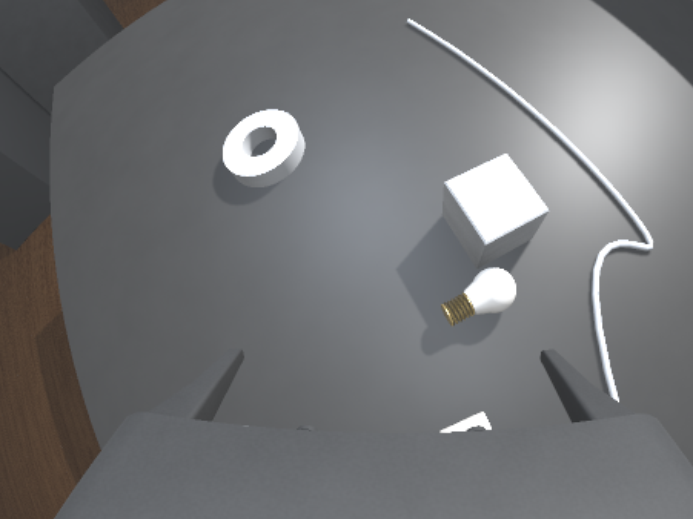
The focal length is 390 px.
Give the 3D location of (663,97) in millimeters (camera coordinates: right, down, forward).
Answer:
(313, -174, 281)

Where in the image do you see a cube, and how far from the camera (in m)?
(492, 209), 0.226 m

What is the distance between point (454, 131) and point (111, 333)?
349 millimetres

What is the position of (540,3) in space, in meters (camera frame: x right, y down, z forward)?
(0.214, -0.305, 0.351)

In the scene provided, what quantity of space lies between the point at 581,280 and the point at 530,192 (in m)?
0.081

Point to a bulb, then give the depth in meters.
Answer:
(481, 297), 0.232 meters

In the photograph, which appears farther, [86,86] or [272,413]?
[86,86]

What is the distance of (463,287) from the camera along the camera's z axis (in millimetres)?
262

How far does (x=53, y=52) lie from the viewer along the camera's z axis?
47.21 inches

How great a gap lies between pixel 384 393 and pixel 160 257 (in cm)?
22.5

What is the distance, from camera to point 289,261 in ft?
0.969

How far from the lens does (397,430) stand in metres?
0.239

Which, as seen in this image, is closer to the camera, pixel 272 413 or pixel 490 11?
pixel 272 413

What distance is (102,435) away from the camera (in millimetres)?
281

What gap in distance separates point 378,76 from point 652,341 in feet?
1.075

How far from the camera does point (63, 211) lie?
1.254 feet

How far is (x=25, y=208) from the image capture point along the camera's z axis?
123.3cm

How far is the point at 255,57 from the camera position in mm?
390
